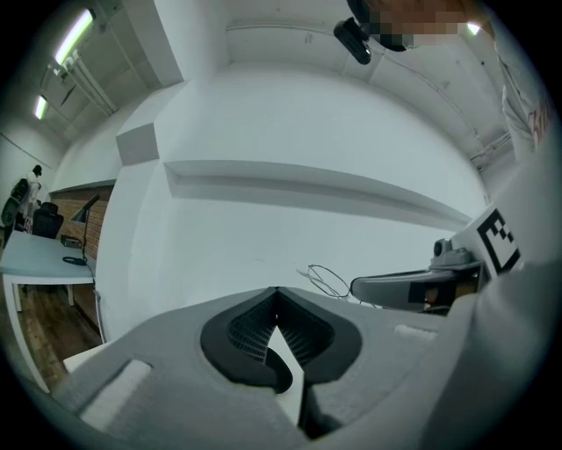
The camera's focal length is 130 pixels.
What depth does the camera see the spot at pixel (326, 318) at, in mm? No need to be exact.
58 millimeters.

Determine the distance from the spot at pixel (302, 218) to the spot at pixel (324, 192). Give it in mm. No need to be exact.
203 millimeters.

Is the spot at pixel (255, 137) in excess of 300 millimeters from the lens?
Yep.

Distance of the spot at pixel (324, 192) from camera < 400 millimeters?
Nope.

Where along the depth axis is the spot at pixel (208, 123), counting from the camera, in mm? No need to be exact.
625 millimeters.

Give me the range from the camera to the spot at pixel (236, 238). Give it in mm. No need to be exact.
650 millimeters.

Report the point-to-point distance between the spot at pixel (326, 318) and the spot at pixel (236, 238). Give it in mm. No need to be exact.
641 millimeters.

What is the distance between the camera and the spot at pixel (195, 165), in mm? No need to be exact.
605 millimeters.

